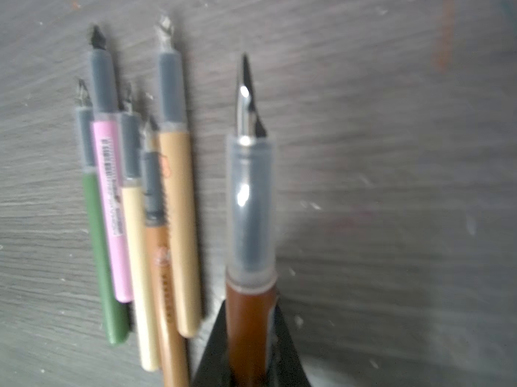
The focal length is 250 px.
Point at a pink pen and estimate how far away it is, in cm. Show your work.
Pixel: (105, 133)
Endpoints: (98, 28), (119, 301)
Size in pixels = sqrt((119 - 98)^2 + (301 - 28)^2) = 274 px
Actual size ≈ 12.1 cm
Depth = focal length * actual size / size in pixels = 250 * 12.1 / 274 = 11.0 cm
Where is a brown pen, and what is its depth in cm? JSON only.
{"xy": [172, 344], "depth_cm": 10.7}
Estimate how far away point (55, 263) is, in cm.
15.0
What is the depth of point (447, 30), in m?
0.071
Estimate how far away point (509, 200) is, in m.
0.068
